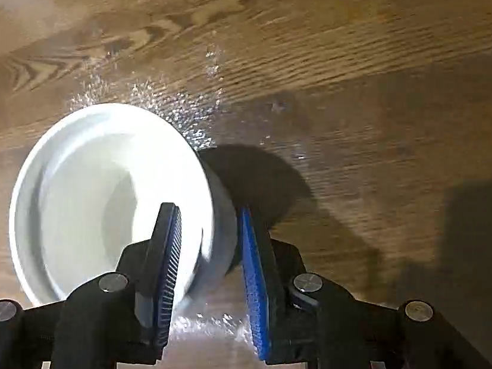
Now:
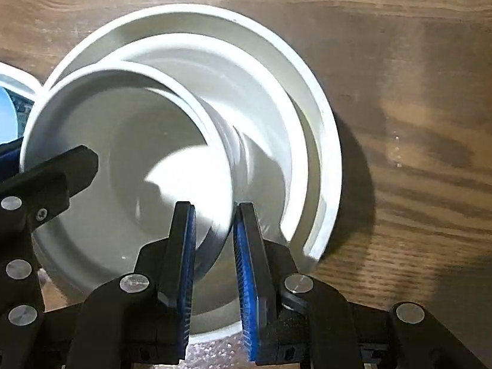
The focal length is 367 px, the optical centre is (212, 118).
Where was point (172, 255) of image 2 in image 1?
on the gripper
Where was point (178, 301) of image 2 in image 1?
on the gripper
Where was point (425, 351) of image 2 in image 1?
on the gripper
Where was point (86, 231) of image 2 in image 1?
out of view
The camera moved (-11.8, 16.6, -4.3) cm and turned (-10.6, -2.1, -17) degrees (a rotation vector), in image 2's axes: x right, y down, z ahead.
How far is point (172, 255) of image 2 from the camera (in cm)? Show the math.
In image 1: it moves with the camera, so can't triangulate
Estimated depth ≈ 9.2 cm
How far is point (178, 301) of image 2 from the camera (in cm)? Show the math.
In image 1: it moves with the camera, so can't triangulate
Estimated depth ≈ 7.7 cm
